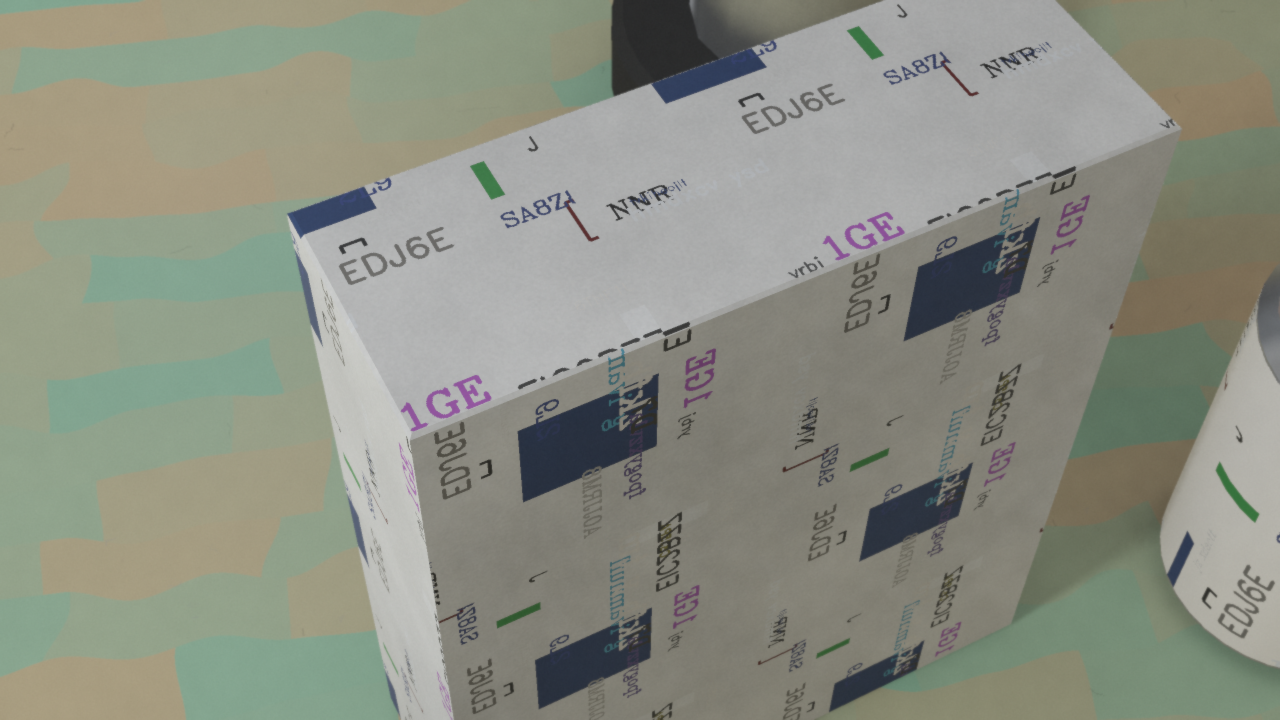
Estimate depth: the box at <733, 366>.
Options: 165mm | 39mm | 80mm | 342mm
342mm

Determine the distance from the box at <733, 366> to point <1135, 396>.
Options: 262mm | 120mm
262mm

Say whether point <871, 148> is located less than 200mm from the camera that shot this.
Options: Yes | No
No

Estimate the true distance between point <863, 663> and point <1102, 133>.
Options: 119mm | 181mm | 78mm
181mm

Distance between point <735, 513> and point <1092, 698> please
Options: 167mm | 268mm
167mm

At what distance from the camera does point <1102, 133> appear?
Options: 356mm | 595mm
356mm

Looking at this photo, is point <735, 513> farther from the camera than point <776, 19>?
Options: Yes | No
No

